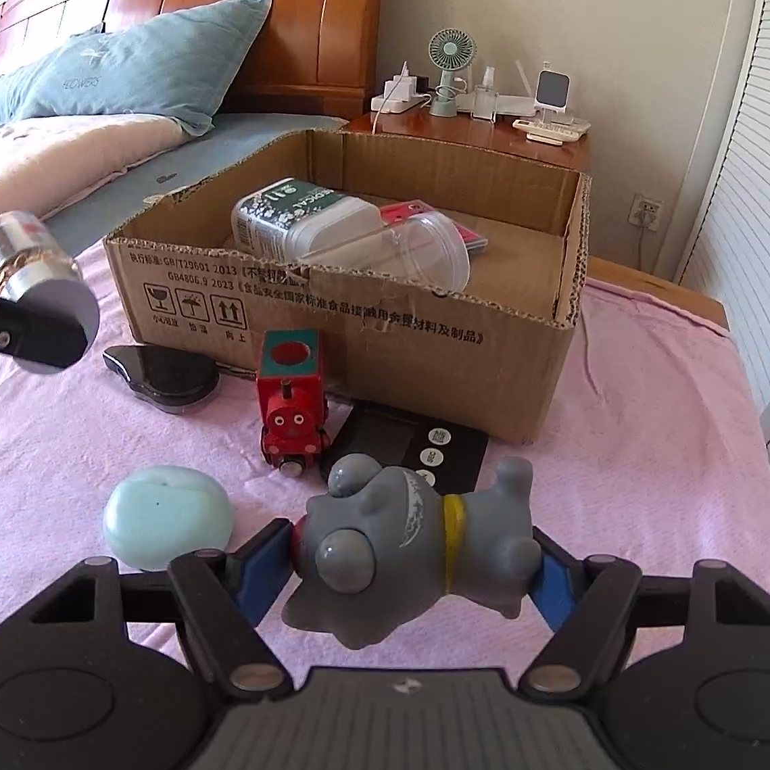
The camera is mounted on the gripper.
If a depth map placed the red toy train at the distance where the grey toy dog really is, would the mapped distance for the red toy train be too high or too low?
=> too low
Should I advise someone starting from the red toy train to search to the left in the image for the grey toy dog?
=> no
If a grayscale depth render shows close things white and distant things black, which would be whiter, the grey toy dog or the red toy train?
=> the grey toy dog
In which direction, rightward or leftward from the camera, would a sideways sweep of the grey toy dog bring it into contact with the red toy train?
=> leftward
